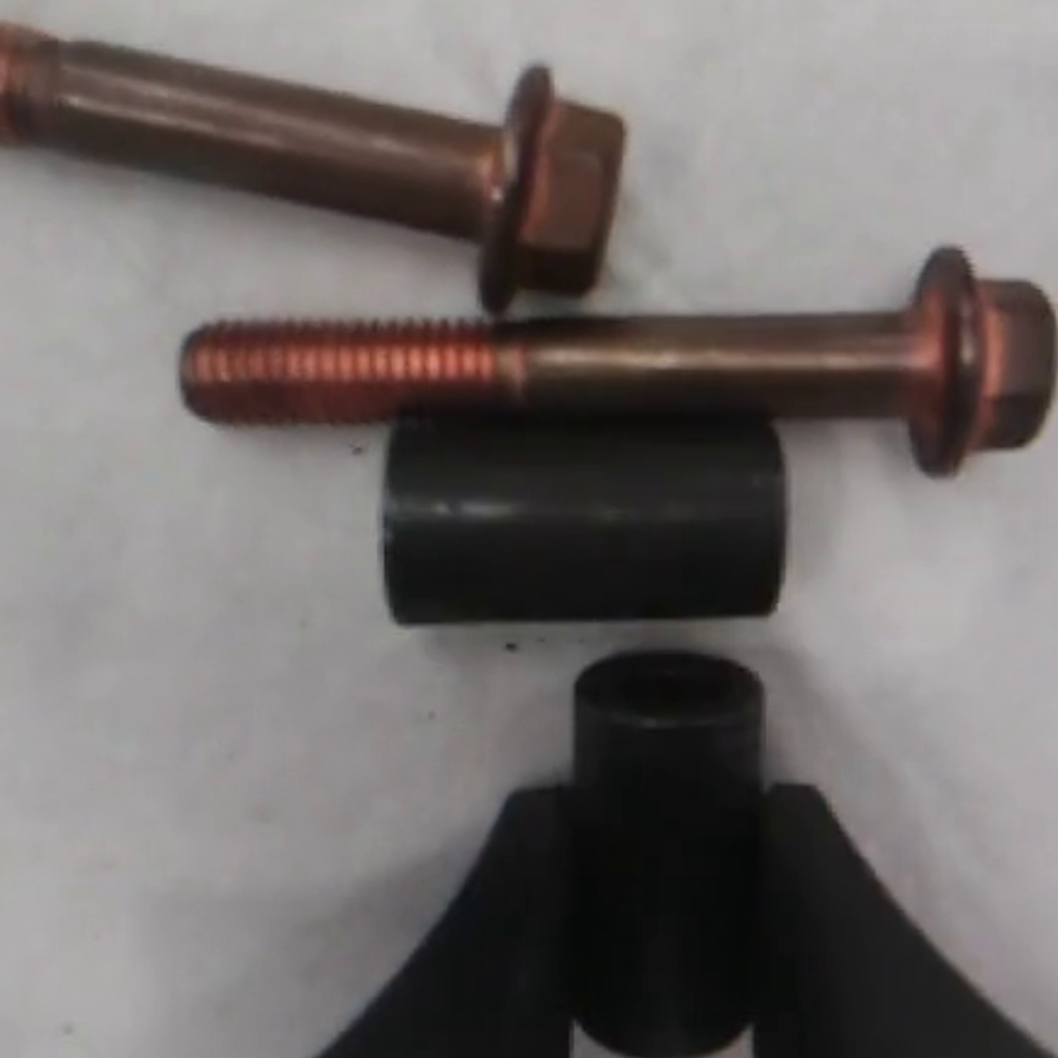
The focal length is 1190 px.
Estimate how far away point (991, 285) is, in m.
0.11
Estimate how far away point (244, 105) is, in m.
0.10
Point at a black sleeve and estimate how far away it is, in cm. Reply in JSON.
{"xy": [580, 516], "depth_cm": 10.2}
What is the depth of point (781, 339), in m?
0.11
